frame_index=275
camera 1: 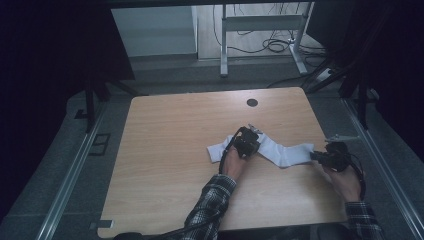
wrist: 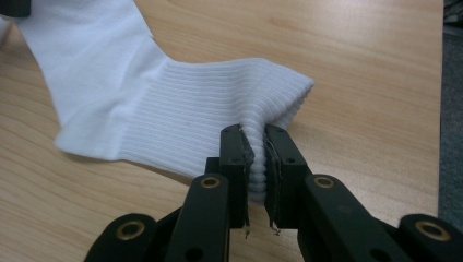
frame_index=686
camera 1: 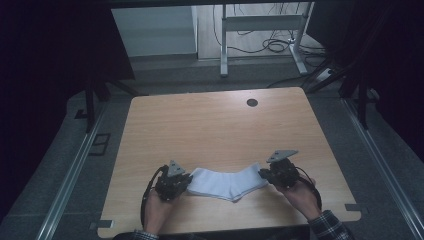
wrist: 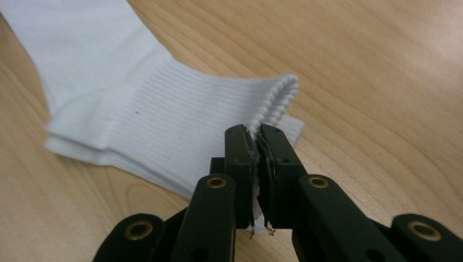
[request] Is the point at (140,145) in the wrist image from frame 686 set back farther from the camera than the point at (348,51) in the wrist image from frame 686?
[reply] no
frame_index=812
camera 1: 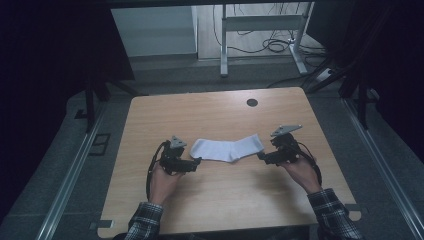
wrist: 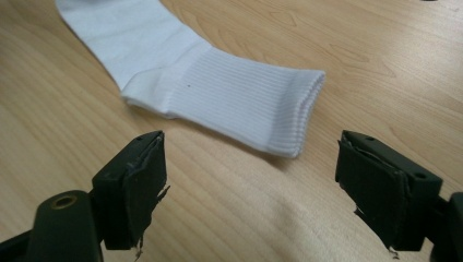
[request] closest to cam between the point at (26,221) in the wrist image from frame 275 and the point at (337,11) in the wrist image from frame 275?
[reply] the point at (26,221) in the wrist image from frame 275
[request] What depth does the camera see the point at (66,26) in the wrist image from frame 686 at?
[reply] 18.2 cm
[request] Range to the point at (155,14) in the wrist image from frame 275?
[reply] 19.6 cm
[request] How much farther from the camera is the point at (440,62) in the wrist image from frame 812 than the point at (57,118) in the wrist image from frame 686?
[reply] 6.3 cm
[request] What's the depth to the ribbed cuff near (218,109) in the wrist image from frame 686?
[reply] 13.9 cm
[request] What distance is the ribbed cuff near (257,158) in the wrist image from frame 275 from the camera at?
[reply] 9.0 cm
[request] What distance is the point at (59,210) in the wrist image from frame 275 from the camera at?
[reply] 13.6 cm
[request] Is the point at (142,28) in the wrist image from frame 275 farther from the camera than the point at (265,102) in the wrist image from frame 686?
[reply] yes
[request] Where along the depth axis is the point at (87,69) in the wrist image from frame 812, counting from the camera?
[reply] 21.6 cm
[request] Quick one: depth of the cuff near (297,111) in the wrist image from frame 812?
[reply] 15.7 cm
